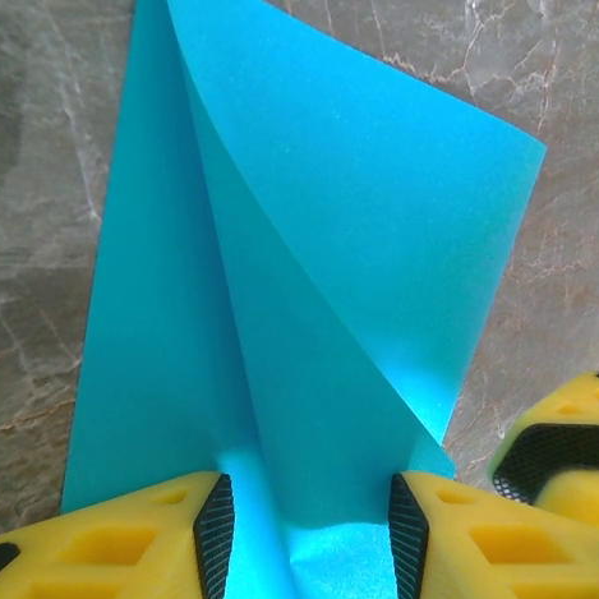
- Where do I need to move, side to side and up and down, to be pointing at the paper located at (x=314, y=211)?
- 0.000 m to the right, 0.049 m up.
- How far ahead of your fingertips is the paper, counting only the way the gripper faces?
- 0.015 m.
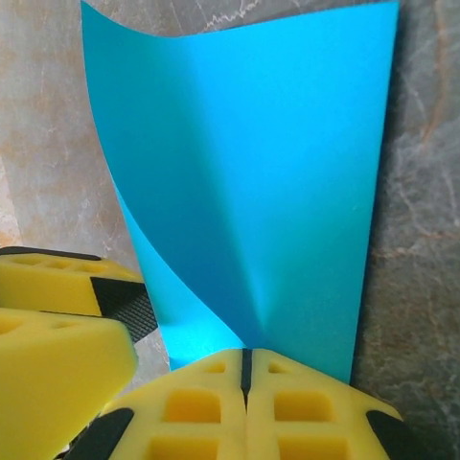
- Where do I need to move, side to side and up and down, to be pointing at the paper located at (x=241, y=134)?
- 0.002 m to the left, 0.055 m up.
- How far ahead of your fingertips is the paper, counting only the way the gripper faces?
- 0.011 m.
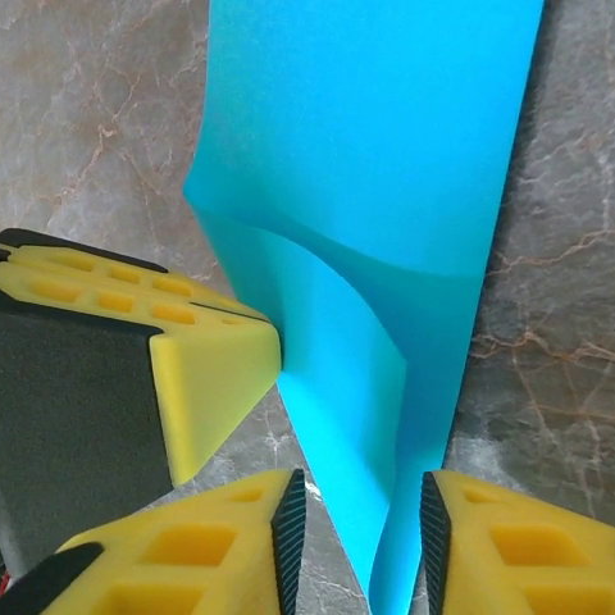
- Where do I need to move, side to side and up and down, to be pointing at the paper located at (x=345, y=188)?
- 0.004 m to the left, 0.047 m up.
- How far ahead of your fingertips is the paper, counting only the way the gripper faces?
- 0.043 m.
